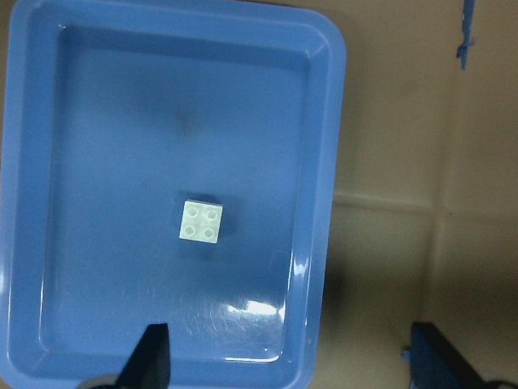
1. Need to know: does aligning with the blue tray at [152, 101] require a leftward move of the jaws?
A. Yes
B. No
A
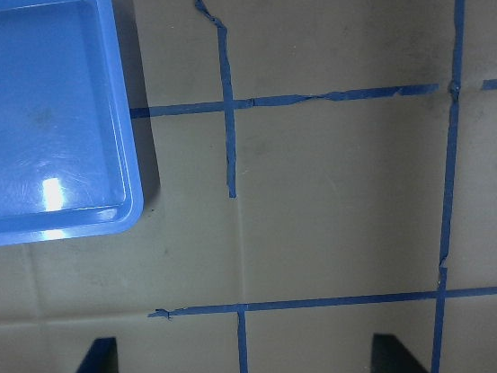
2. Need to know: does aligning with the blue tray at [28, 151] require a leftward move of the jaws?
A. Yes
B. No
A
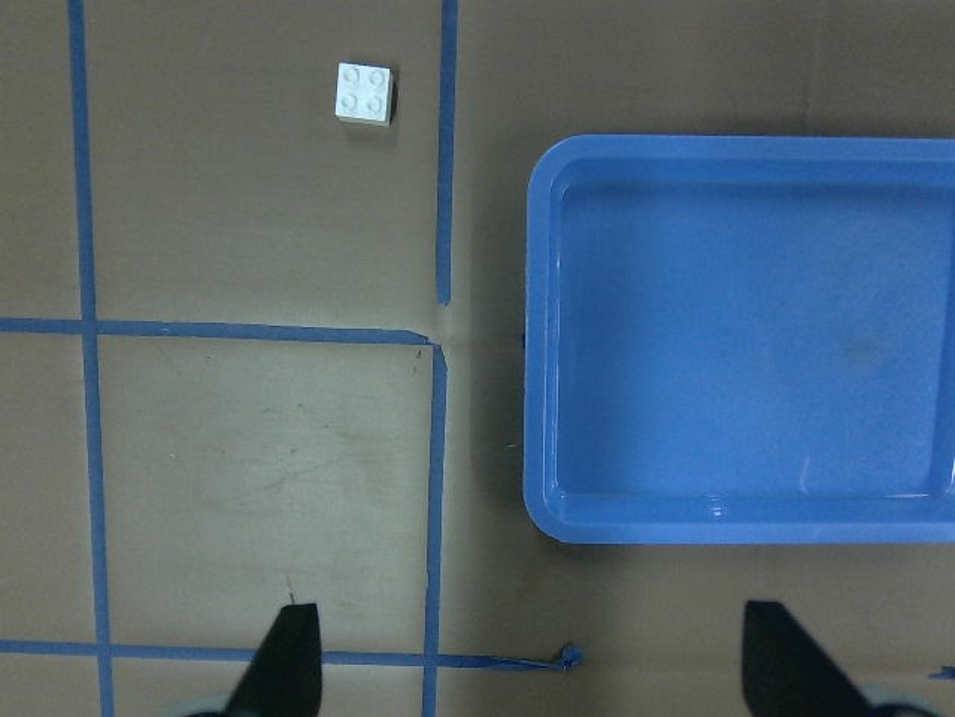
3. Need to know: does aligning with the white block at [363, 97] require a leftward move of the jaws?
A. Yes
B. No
A
